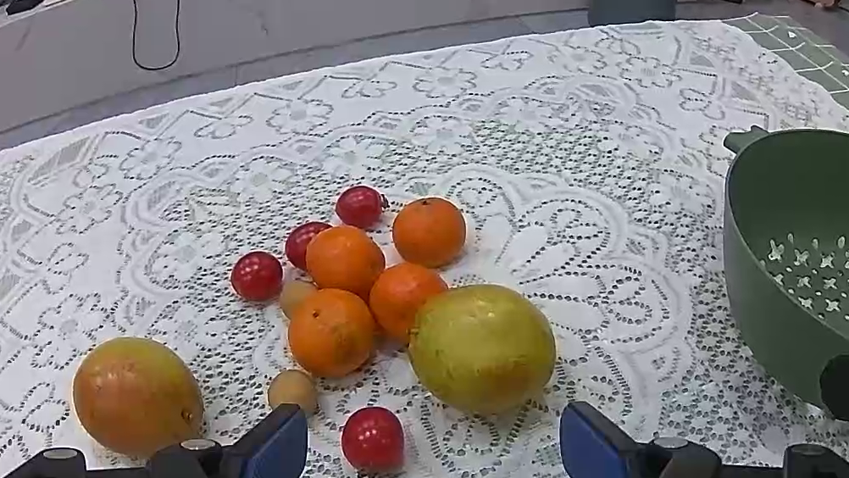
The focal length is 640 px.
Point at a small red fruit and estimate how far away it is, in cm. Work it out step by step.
Location: (257, 278)
Edges: (230, 276), (282, 276)
Span in pixels = 282 - 230 = 52 px
Actual span ≈ 3.2 cm
Distance from the camera = focal length · actual span / span in pixels = 640 · 3.2 / 52 = 39.4 cm
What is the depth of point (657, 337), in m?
0.346
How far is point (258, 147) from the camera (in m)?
0.516
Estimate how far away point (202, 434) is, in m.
0.316
